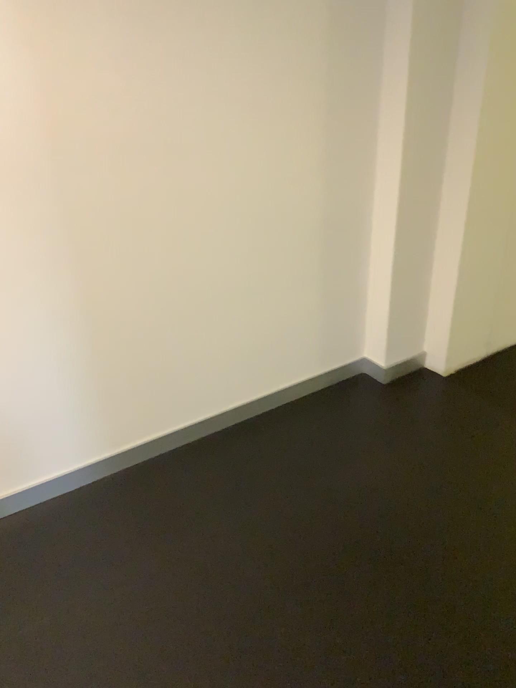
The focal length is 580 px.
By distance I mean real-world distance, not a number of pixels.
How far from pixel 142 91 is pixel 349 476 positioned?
1440mm

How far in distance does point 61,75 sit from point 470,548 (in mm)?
1813

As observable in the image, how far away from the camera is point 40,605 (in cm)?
165

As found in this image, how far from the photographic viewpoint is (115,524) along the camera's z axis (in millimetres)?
1905

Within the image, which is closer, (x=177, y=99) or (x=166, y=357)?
(x=177, y=99)

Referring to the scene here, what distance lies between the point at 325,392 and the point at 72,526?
118cm

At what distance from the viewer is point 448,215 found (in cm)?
235

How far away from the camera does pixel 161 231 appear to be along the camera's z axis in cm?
188

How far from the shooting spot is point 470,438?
224cm

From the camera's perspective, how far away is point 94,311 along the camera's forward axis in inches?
73.2

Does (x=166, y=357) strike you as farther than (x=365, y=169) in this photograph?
No

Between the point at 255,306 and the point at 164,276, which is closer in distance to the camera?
the point at 164,276

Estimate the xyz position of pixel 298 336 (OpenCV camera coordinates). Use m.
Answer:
(0.16, -0.03, 2.40)

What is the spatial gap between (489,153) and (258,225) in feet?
3.15

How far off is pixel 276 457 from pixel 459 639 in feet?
2.90

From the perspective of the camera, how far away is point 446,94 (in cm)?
216

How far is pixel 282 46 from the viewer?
1.85 meters

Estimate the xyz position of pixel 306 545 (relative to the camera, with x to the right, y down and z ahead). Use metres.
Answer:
(0.15, 0.64, 1.80)

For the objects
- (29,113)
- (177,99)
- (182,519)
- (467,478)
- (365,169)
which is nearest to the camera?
(29,113)

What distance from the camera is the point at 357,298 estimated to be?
2.50 meters

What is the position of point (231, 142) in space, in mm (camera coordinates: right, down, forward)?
(-92, -654, 1887)

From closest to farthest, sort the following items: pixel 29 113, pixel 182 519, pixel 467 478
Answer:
pixel 29 113 → pixel 182 519 → pixel 467 478

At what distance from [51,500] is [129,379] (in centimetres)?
50
